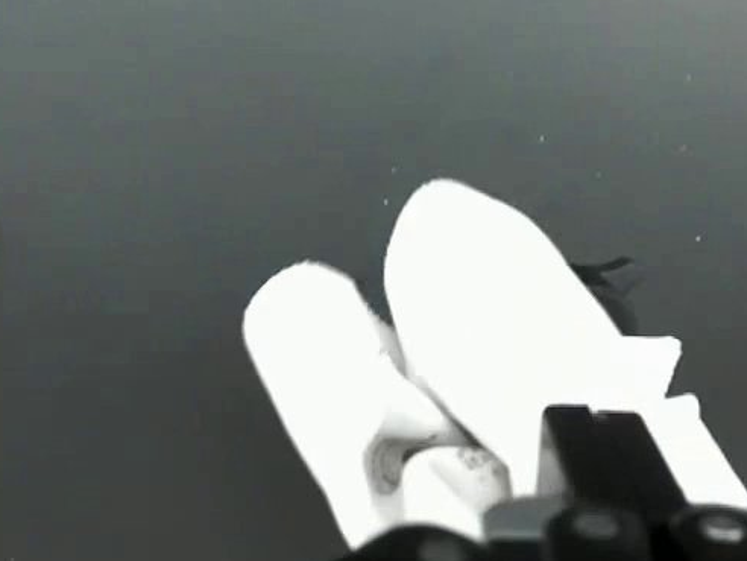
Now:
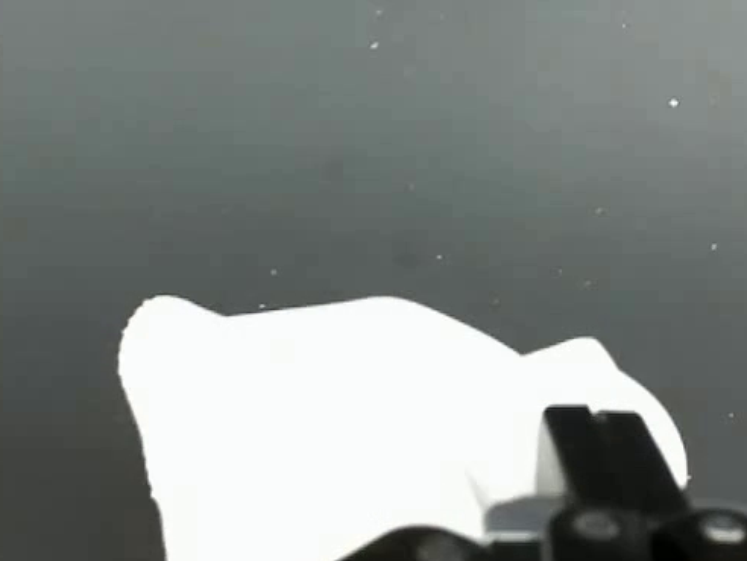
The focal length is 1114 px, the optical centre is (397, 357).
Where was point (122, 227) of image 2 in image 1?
[255, 144]
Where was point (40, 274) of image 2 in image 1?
[189, 195]
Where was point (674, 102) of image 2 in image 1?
out of view
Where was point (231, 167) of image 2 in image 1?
[346, 79]
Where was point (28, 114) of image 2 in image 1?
[161, 53]
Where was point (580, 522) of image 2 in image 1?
on the gripper
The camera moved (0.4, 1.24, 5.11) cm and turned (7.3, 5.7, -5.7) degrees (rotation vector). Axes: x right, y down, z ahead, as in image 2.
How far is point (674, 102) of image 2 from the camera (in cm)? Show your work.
Same point in image 1: out of view, so can't triangulate
Depth by eye ≈ 44.9 cm
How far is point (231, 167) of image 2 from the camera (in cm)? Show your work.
Same point in image 1: (346, 79)
Lens distortion: small
Without the rotation = (346, 79) rotated by (-7.3, -5.7, 5.7) degrees = (257, 215)
Shift in y = 215 - 167 = 48 px
Pixels from centre = 215 - 357 = -142 px
Depth = (focal length · move down - pixels from centre · move ahead) / shift = (1114 · 1.24 - (-142) · 5.11) / 48 = (1381.36 - (-725.62)) / 48 = 2106.98 / 48 = 43.9 cm
